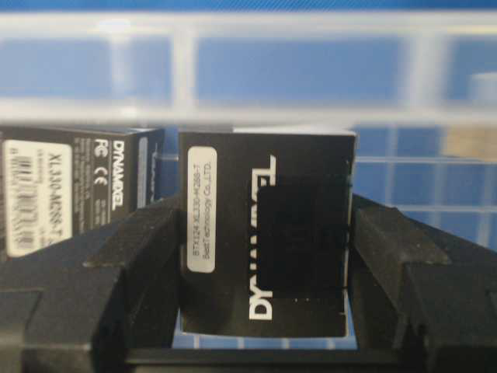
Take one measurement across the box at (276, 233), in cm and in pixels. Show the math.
Actual size ~ 4.5 cm
Edges: (182, 233), (349, 233)
Size in pixels = 349 - 182 = 167 px
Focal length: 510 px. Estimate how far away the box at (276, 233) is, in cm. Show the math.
Depth = focal length * actual size / size in pixels = 510 * 4.5 / 167 = 13.7 cm
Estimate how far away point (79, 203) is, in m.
0.189
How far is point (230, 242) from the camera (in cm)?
13.6
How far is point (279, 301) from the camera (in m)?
0.138
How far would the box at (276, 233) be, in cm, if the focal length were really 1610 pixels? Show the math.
Depth = focal length * actual size / size in pixels = 1610 * 4.5 / 167 = 43.4 cm
